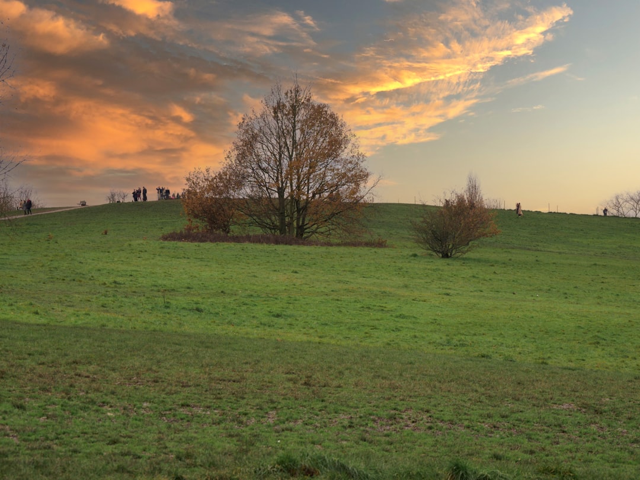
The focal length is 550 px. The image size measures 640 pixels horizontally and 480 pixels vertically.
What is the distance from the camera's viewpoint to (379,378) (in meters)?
13.7

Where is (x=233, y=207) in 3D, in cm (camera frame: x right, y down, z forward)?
(-877, -335, 5597)

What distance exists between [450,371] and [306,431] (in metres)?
6.67

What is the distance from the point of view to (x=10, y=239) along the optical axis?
4797 centimetres

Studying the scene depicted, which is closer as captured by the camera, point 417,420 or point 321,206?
point 417,420

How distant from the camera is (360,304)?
2755 cm

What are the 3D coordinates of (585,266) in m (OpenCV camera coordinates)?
(23.36, 2.37, 48.47)

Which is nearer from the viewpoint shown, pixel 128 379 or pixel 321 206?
pixel 128 379

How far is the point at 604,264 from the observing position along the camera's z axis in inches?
2025

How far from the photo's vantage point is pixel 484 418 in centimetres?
1073

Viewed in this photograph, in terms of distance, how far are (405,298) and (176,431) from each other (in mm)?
22061

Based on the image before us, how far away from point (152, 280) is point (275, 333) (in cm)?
1236

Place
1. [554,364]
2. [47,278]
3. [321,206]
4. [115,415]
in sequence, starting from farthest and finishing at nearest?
1. [321,206]
2. [47,278]
3. [554,364]
4. [115,415]

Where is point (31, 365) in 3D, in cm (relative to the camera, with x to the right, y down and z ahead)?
(-653, 285, 1245)

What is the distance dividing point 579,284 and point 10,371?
121ft

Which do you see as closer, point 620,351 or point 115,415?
point 115,415

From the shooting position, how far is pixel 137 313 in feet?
73.6

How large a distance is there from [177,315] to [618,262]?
46.3m

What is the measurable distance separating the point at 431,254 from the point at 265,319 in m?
30.2

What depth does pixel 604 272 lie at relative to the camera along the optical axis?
45562mm

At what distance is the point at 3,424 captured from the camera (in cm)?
870

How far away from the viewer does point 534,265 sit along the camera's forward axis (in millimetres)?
47875

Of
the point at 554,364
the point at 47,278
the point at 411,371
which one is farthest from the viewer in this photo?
the point at 47,278
